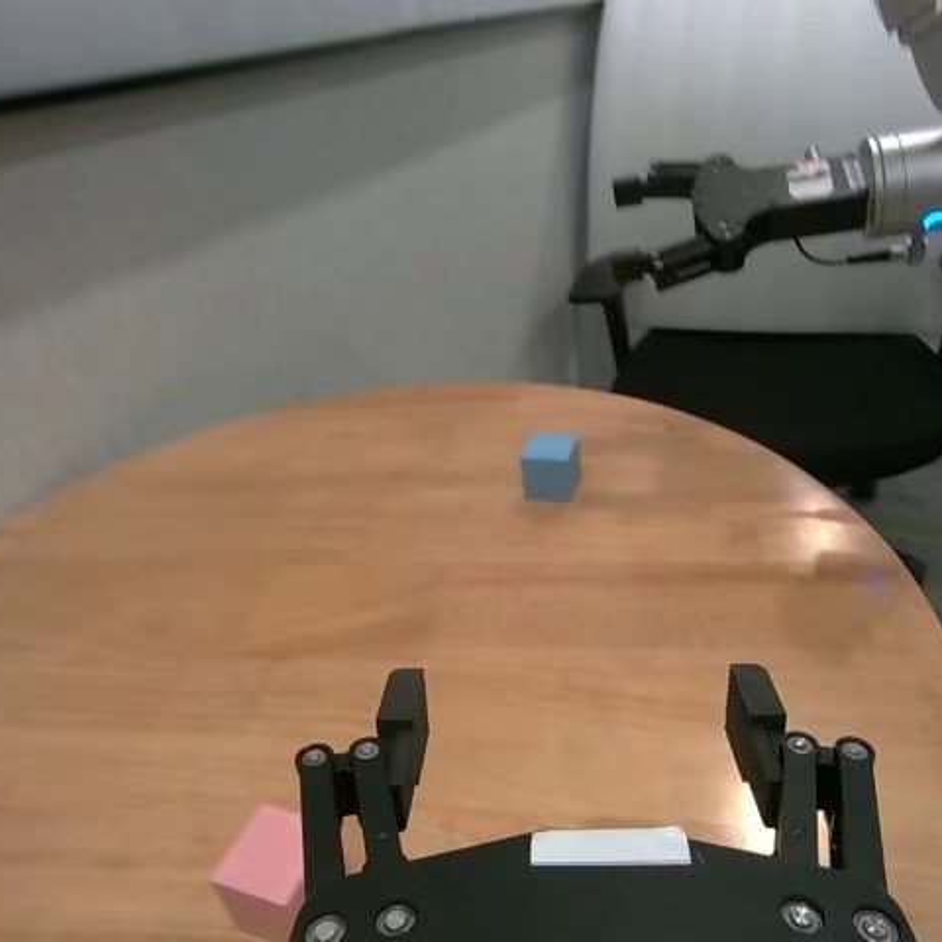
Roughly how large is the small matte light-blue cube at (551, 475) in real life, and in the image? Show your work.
Real size: about 4.2 cm
Opposite edges: (551, 432), (551, 501)
Size in the image = 501 - 432 = 69 px
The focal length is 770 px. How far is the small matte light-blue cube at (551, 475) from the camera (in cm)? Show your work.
Depth = focal length * real size / size in the image = 770 * 4.2 / 69 = 46.9 cm
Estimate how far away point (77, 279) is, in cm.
55.8
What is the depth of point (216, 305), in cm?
68.3
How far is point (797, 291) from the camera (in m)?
1.384
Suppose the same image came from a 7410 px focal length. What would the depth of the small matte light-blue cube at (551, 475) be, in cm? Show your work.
Depth = focal length * real size / size in the image = 7410 * 4.2 / 69 = 451.0 cm
